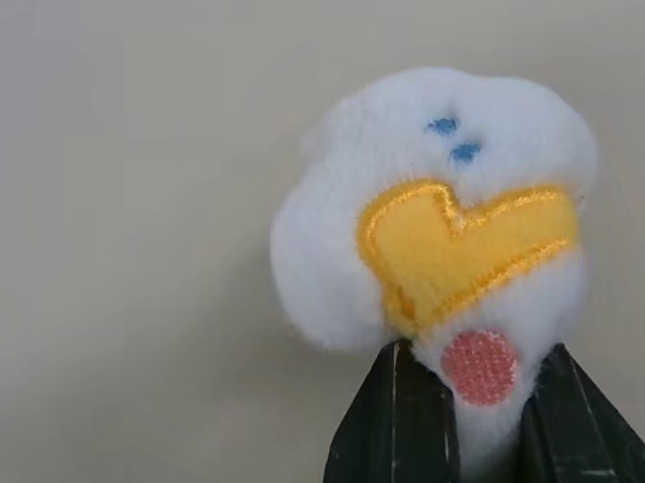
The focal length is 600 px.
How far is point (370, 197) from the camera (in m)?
0.08
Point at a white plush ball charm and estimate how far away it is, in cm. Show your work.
Position in the image: (438, 194)
Edge pixels: (275, 219), (569, 329)
Span in the image = √((569 - 275)² + (329 - 219)²) = 314 px
True span ≈ 4.5 cm
Distance = focal length · true span / span in the image = 600 · 4.5 / 314 = 8.6 cm
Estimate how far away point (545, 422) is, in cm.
6.7
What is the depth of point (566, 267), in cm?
7.8
